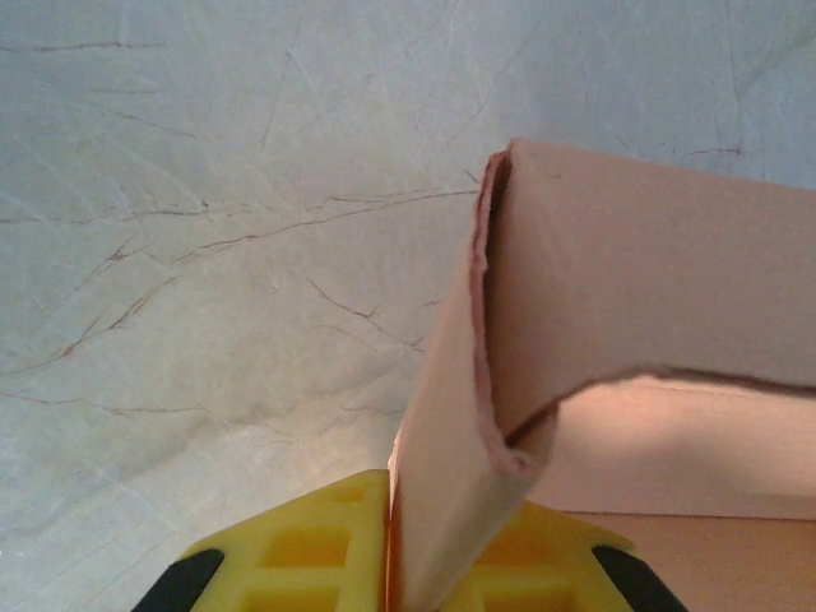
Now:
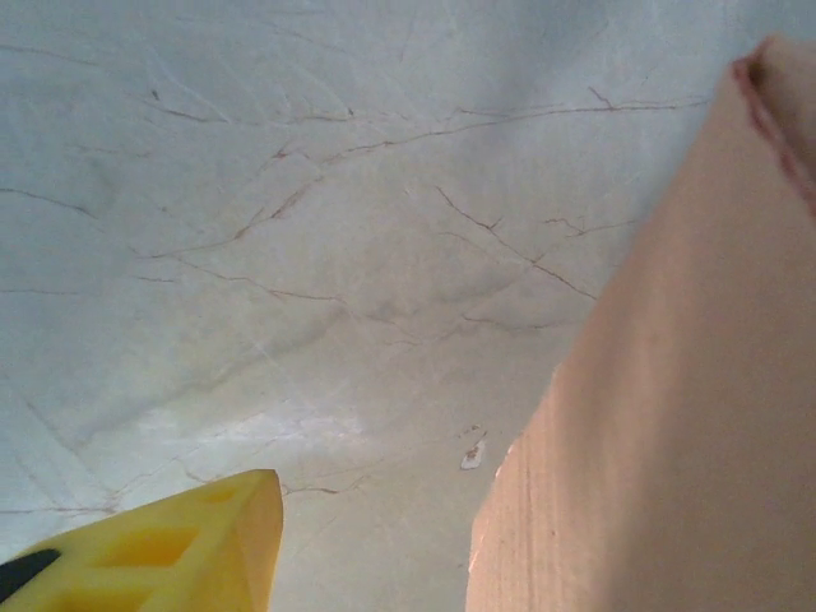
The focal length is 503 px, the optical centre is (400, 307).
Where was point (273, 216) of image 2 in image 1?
[112, 326]
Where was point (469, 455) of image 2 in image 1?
hidden
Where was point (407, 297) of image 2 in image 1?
[280, 396]
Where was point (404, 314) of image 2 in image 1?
[277, 413]
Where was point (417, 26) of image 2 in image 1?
[281, 108]
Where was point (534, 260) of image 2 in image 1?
[414, 344]
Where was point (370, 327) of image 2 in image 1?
[239, 432]
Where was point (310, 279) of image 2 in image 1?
[164, 391]
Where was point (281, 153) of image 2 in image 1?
[118, 255]
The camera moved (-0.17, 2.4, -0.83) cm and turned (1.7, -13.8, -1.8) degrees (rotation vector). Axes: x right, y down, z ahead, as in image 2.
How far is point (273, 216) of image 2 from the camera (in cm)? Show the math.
Match in image 1: (112, 326)
Lens distortion: small
Without the rotation = (112, 326) rotated by (-1.7, 13.8, 1.8) degrees = (255, 332)
Disparity in y = 332 - 216 = 116 px
Pixels from centre = 332 - 307 = 25 px
Depth = (focal length × move down - pixels from centre × move ahead) / disparity = (503 × 2.4 - 25 × (-0.83)) / 116 = (1207.2 - (-20.75)) / 116 = 1227.95 / 116 = 10.6 cm
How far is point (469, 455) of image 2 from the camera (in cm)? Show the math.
Match in image 1: hidden, so can't triangulate
Depth ≈ 13.3 cm
